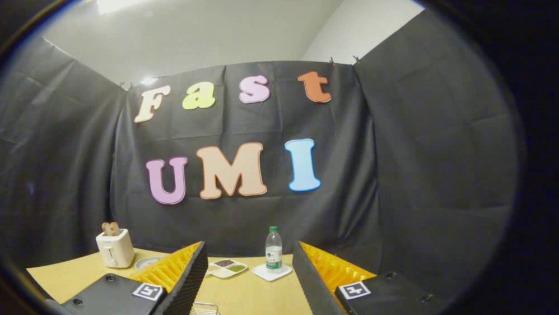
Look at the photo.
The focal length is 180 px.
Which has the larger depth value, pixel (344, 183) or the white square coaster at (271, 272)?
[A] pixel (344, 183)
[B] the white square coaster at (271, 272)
A
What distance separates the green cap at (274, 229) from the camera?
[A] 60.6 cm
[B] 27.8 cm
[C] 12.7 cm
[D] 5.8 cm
A
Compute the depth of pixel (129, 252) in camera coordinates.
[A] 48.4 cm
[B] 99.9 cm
A
